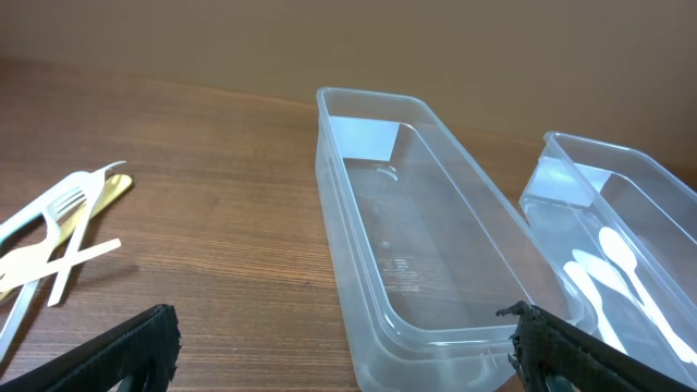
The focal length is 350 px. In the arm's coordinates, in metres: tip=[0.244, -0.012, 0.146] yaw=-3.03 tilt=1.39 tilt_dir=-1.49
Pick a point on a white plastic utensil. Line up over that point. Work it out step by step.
White plastic utensil: at (93, 184)
Spot straight below the gripper: below the image
Gap right in the image ≈ -0.216 m
Gap up in the image ≈ 0.212 m
Image right, in the arm's axes = (cos(yaw), sin(yaw)) = (cos(-3.03), sin(-3.03)) = (-0.994, -0.111)
Image up, in the arm's axes = (-sin(yaw), cos(yaw)) = (0.111, -0.994)
Move = gap right · image right + gap up · image up = -0.216 · (-0.994, -0.111) + 0.212 · (0.111, -0.994) = (0.238, -0.187) m
Target = tip + move = (0.244, -0.012) + (0.238, -0.187) = (0.482, -0.199) m
Distance to move = √(0.238² + (-0.187)²) = 0.303 m
Lined up already (within 0.02 m)? 0.303 ≥ 0.02, so no
